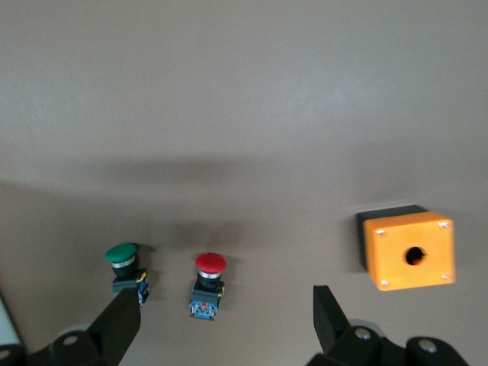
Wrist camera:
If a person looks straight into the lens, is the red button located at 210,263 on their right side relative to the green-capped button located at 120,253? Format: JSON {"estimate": "no"}
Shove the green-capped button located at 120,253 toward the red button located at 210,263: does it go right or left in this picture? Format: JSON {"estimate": "right"}
